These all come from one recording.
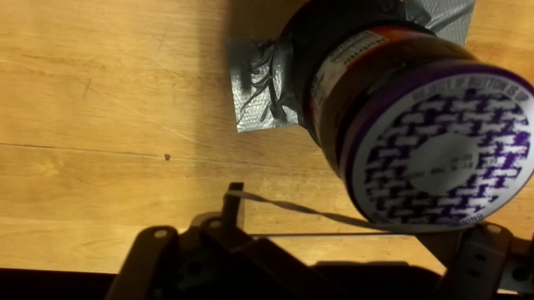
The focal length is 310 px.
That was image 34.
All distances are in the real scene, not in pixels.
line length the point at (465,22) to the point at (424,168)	16.2 centimetres
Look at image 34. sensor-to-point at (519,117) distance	9.4 centimetres
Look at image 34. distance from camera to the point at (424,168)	10.4 centimetres
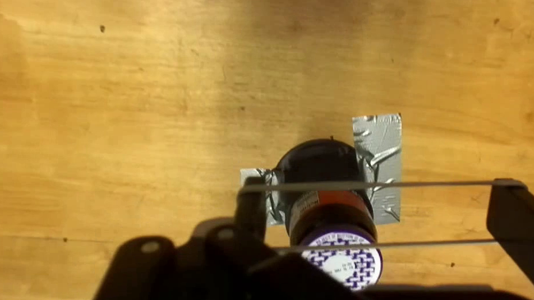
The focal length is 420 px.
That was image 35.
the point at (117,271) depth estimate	10.2 centimetres
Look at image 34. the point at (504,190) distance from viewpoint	10.9 centimetres
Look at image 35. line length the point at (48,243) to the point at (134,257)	43.1 centimetres
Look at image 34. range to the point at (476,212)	11.5 centimetres
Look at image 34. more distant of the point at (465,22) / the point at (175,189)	The point at (175,189)
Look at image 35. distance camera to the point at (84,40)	39.8 centimetres
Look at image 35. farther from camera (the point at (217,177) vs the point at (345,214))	The point at (217,177)
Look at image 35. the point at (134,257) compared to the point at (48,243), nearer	The point at (134,257)
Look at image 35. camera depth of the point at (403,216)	45.4 centimetres
